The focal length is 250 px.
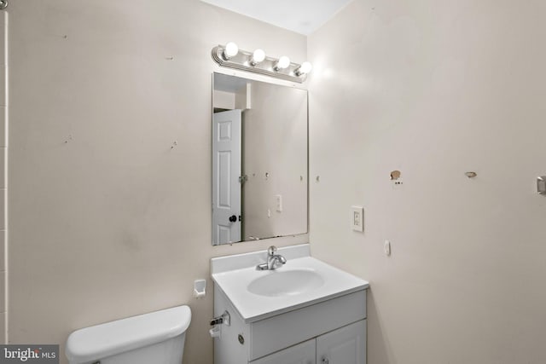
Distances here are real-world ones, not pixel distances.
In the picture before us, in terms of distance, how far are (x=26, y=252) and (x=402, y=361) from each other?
1639mm

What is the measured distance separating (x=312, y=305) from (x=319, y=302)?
3 cm

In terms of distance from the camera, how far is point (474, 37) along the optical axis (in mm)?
841

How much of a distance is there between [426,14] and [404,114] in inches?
15.1

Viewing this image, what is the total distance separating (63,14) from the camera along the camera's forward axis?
108 cm

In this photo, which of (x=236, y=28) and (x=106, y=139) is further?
(x=236, y=28)

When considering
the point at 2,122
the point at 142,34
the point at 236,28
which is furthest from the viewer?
the point at 236,28

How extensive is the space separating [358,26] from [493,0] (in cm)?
59

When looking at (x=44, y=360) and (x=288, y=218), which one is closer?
(x=44, y=360)

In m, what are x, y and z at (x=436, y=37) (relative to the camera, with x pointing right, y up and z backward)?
(0.62, 0.55, -0.95)

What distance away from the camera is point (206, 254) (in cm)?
138

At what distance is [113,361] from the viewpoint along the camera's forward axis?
0.99 metres

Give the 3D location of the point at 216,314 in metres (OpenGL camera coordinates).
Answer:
(-0.31, -0.72, -1.35)

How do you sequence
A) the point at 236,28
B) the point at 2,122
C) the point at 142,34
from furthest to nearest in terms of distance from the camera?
the point at 236,28
the point at 142,34
the point at 2,122

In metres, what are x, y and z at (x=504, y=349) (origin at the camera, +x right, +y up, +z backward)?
(0.72, -0.52, -0.78)

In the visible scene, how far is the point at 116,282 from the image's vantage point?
1168 mm

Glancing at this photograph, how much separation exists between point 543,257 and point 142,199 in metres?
1.50

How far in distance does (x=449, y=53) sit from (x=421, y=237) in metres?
0.70

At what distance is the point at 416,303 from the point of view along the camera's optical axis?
102cm

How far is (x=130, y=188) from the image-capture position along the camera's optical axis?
1.20 m

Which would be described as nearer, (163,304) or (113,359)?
(113,359)

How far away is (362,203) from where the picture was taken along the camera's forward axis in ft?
4.18

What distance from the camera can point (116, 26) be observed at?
1168 millimetres
